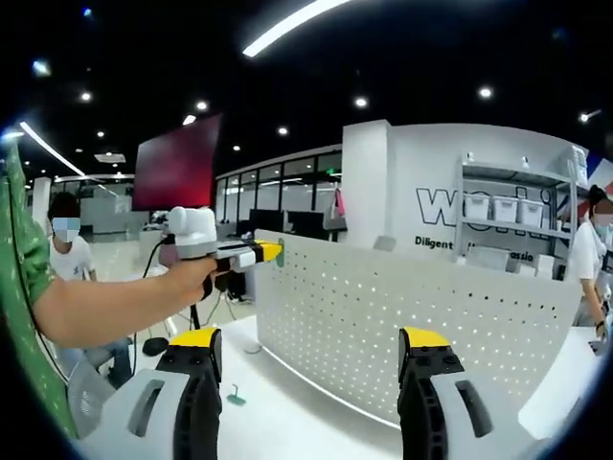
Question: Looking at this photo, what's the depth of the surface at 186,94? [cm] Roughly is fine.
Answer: 208 cm.

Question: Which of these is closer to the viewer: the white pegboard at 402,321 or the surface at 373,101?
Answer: The white pegboard at 402,321.

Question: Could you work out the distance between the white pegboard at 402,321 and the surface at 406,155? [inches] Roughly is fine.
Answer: 108 in.

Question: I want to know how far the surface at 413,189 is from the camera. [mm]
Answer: 2390 mm.

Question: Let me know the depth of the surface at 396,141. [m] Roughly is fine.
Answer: 2.47 m.

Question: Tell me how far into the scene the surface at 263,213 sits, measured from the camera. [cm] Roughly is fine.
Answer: 309 cm.

